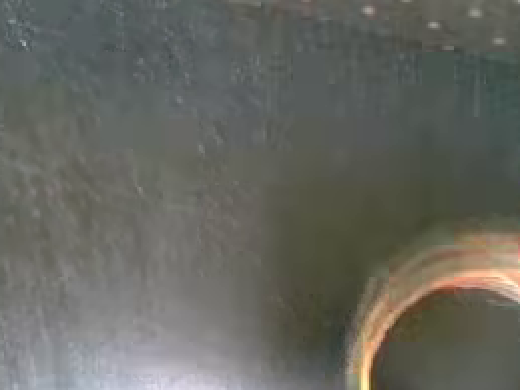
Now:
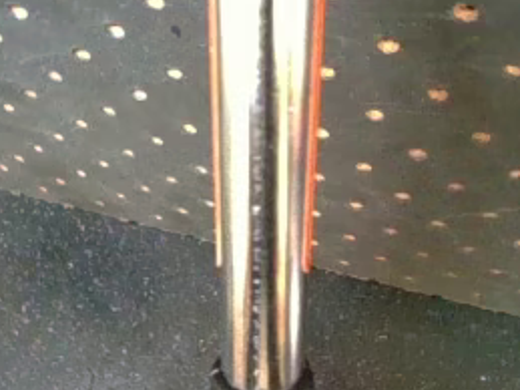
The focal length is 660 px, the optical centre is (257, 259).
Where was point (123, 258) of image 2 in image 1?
[451, 86]
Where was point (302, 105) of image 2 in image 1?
moved
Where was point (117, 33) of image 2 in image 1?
out of view
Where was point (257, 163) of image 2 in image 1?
moved
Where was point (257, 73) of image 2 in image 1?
moved
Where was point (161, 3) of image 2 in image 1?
out of view
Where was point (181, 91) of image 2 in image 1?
out of view
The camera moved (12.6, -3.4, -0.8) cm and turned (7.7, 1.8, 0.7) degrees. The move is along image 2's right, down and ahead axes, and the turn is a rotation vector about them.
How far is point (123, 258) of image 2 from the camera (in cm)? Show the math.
Match in image 1: (451, 86)
Lens distortion: small
With the camera's turn undone = (451, 86) rotated by (-7.7, -1.8, -0.7) degrees = (422, 177)
Parallax in x = 422 − 123 = 299 px
Pixels from centre = 422 − 257 = 165 px
Depth = (focal length × move right − pixels from centre × move ahead) / parallax = (660 × 12.6 − 165 × (-0.8)) / 299 = (8316 − (-132)) / 299 = 8448 / 299 = 28.3 cm
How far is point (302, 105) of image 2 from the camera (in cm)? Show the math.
Match in image 1: it moved, so can't triangulate
Depth by eye ≈ 6.5 cm
